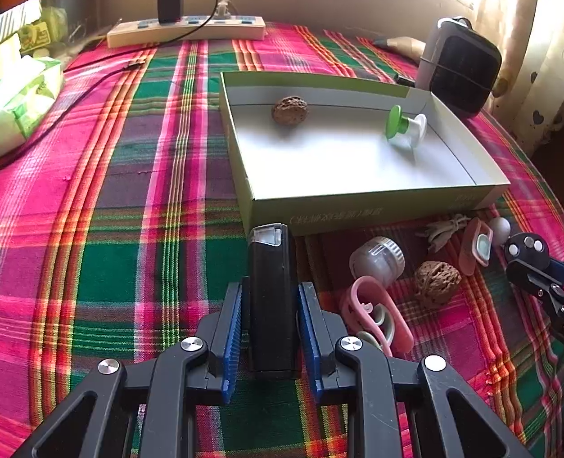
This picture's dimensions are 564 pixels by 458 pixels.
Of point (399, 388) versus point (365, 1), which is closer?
point (399, 388)

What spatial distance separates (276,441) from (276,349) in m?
0.052

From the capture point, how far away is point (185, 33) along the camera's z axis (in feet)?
1.058

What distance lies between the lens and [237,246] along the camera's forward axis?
0.503ft

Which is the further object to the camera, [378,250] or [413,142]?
[413,142]

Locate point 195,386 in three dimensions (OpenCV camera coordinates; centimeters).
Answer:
(-2.3, 4.3, 6.4)

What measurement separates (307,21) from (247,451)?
69.3cm

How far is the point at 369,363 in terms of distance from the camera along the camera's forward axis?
7.0cm

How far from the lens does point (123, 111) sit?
0.682 ft

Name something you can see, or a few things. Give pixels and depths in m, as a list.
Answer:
- worktop [89,229]: 0.141 m
- shallow box [373,202]: 0.156 m
- walnut [290,110]: 0.212 m

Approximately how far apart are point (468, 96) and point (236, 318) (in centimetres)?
40.3

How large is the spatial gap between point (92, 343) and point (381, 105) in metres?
0.319

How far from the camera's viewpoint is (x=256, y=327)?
0.333 ft

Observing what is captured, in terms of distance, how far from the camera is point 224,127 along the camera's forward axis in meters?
0.200

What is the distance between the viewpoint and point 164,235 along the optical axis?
0.489 feet

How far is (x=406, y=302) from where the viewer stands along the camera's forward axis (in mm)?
150

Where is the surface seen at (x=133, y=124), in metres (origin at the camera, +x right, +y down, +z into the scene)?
(-0.126, -0.088, 0.199)

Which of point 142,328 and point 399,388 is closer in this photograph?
point 399,388
